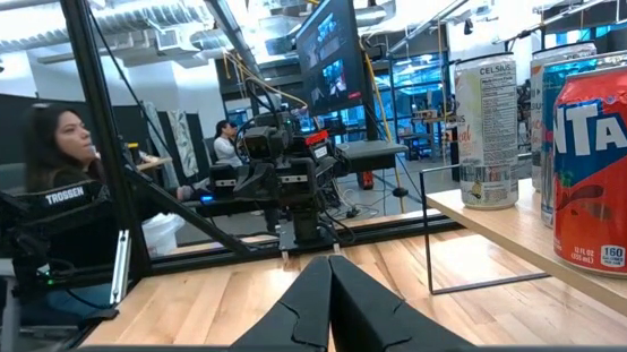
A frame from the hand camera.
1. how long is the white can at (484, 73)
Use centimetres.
About 15.4 cm.
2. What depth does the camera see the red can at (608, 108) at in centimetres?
About 19.6 cm.
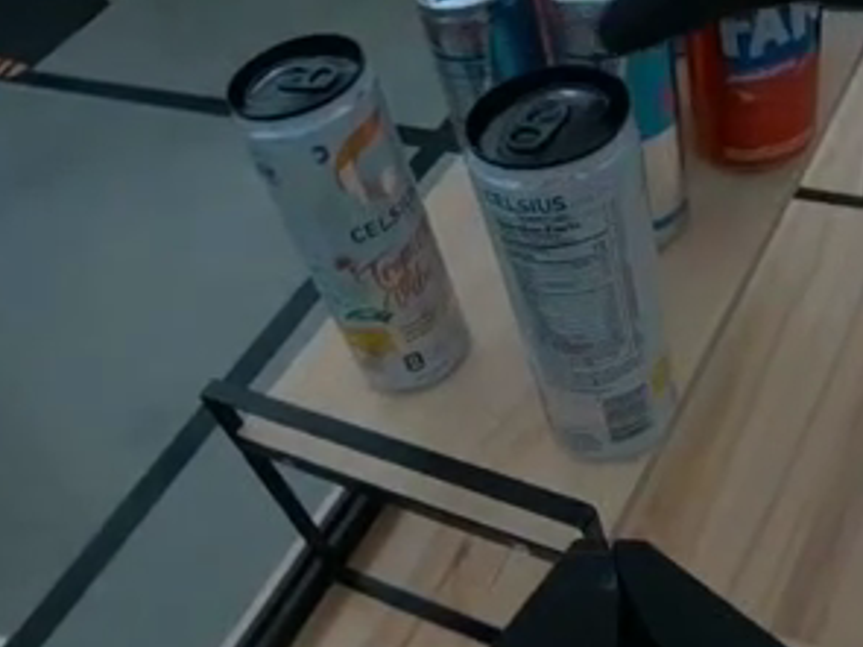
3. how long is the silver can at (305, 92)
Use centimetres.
About 15.5 cm.
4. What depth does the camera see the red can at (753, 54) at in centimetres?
About 44.3 cm.
